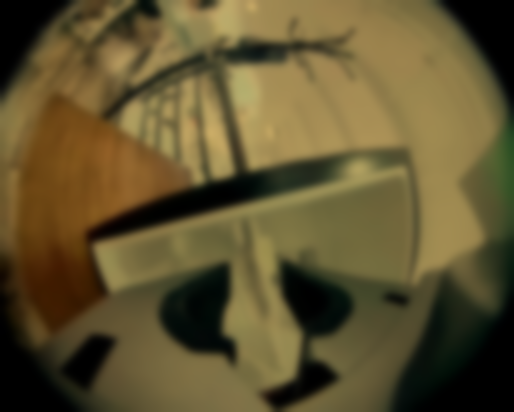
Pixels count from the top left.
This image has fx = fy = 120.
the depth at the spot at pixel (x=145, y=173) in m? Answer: 0.37 m.
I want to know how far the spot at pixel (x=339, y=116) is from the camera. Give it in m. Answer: 3.15 m.
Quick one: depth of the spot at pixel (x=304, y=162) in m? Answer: 0.10 m.
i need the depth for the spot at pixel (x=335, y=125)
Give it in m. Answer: 3.51 m.
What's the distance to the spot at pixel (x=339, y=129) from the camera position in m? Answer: 3.43 m.
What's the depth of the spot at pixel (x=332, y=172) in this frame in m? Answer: 0.10 m.
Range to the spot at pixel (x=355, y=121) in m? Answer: 2.70 m.
